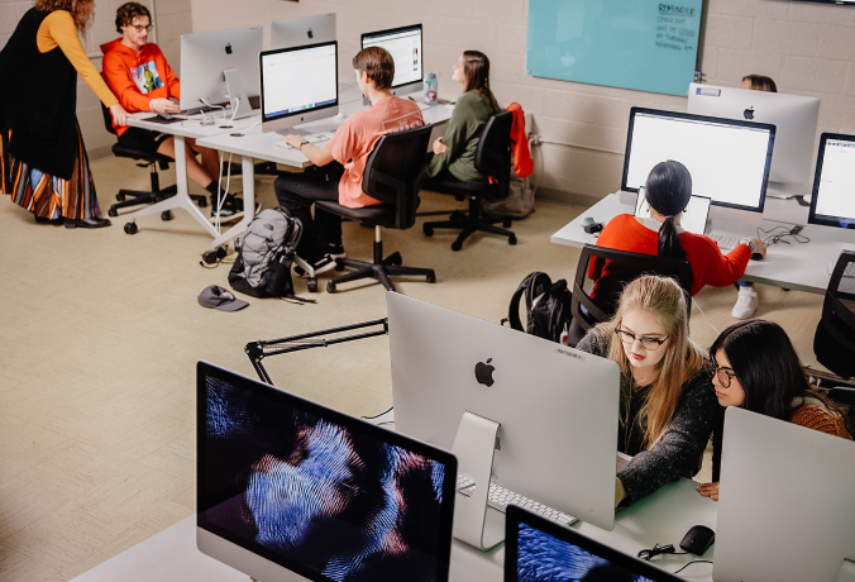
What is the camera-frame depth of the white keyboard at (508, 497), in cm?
184.5
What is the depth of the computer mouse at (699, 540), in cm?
175.4
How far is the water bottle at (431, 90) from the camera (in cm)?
544.1
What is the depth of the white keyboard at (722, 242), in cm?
341.4
